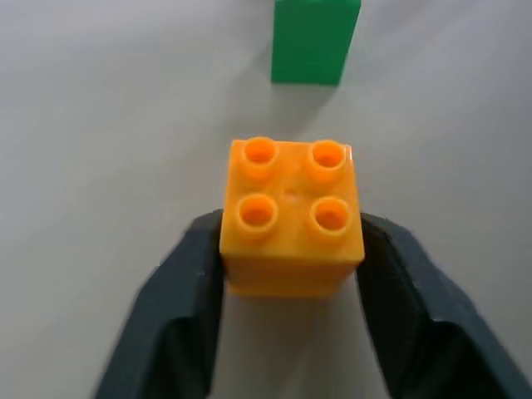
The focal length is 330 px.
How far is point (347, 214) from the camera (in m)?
0.074
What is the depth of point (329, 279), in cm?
8.6
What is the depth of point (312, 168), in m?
0.080
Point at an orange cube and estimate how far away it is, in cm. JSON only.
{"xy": [291, 219], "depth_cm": 7.8}
